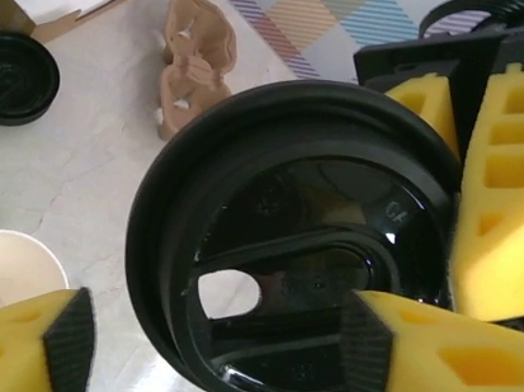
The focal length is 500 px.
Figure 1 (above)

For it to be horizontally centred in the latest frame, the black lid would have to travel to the right.
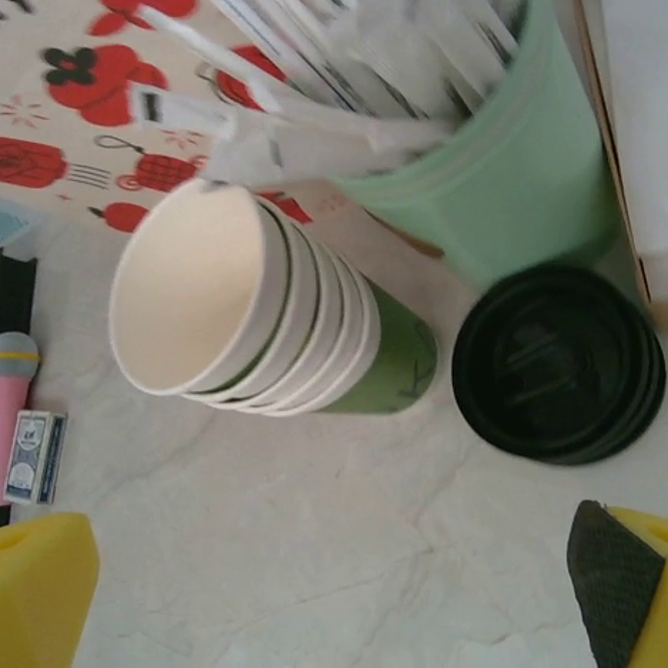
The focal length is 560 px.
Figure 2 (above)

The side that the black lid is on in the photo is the right.
